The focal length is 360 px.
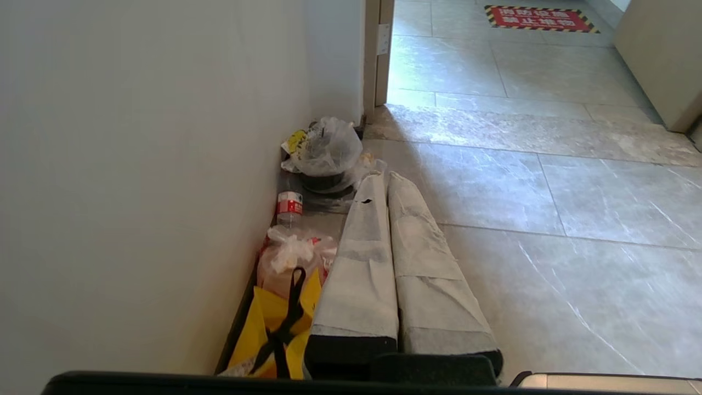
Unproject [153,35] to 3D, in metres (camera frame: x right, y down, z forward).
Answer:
(-0.228, -0.195, 0.409)

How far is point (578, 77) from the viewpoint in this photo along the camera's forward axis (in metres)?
1.618

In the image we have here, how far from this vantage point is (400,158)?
1.184 m

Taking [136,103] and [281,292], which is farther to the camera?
[281,292]

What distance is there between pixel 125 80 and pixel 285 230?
46.2 cm

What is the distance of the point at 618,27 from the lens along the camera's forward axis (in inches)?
70.98

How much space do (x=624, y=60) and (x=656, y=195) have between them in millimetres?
983

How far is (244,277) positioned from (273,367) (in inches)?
11.67

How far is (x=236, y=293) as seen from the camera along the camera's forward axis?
73.6cm

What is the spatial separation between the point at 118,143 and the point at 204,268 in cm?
27.7

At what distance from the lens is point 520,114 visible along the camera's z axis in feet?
4.517

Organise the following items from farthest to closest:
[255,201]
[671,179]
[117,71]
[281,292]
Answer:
[671,179], [255,201], [281,292], [117,71]

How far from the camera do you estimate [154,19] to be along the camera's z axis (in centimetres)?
40.8

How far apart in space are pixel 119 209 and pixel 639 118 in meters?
1.720

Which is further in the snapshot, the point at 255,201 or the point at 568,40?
the point at 568,40

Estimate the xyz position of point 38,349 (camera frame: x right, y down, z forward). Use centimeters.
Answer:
(-27.4, 12.7, 31.0)

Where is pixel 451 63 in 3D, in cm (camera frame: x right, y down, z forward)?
(47.9, -67.2, 170.0)

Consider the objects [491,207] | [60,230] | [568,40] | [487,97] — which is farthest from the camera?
[568,40]

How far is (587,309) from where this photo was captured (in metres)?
0.804

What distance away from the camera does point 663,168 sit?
3.795 feet

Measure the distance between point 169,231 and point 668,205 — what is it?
1.307m

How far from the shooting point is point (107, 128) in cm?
35.7
